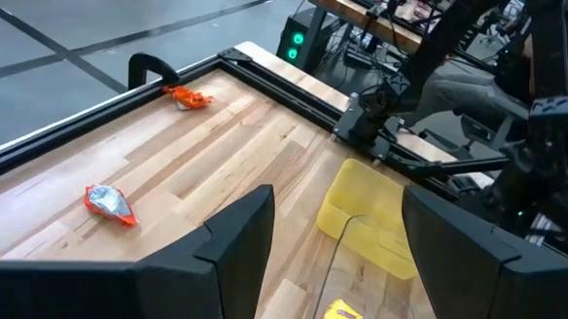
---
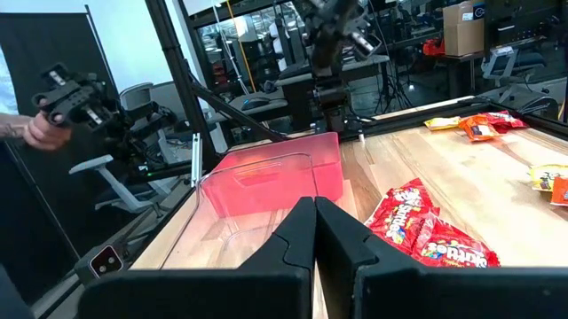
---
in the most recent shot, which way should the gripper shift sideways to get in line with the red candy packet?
right

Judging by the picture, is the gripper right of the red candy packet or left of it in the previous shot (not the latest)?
right

